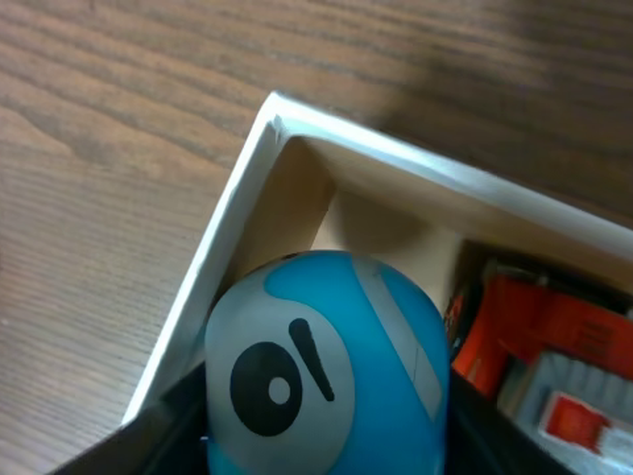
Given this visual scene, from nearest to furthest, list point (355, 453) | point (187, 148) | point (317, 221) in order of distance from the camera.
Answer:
point (355, 453) → point (317, 221) → point (187, 148)

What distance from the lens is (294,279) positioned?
0.081m

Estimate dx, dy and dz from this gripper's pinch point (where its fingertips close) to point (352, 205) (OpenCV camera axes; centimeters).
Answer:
(1.3, -4.8, 7.9)

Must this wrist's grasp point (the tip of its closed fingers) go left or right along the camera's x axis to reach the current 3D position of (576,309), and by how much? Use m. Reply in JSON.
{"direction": "right", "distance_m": 0.068}

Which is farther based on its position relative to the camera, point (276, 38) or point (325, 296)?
point (276, 38)

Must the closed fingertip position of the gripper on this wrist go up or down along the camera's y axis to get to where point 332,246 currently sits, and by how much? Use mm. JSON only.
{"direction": "up", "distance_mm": 31}

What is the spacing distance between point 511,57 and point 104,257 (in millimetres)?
191

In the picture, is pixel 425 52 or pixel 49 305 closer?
pixel 425 52

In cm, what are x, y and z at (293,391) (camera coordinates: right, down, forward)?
(-0.4, 2.6, 7.3)

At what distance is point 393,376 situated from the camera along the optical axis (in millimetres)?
73

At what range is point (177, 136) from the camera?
0.188 m

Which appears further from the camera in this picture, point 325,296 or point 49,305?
point 49,305

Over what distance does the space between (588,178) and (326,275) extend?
133mm

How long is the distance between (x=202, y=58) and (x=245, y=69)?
0.068ft

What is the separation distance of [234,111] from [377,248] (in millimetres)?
85

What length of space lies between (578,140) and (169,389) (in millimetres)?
165

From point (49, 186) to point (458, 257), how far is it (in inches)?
7.23

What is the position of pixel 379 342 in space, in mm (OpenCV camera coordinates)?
(11, 18, 74)

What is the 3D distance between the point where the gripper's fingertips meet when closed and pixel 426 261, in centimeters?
8.9

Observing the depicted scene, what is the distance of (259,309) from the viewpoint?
78mm

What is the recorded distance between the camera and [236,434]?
2.88 inches

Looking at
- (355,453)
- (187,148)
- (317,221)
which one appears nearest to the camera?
(355,453)

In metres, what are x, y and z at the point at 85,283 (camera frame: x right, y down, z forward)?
(-0.104, 0.021, 0.194)

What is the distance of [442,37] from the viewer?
170 mm

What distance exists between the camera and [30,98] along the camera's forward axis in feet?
0.655

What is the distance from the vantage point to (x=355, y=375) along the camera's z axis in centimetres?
7.2

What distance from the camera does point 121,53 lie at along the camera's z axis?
0.632 feet
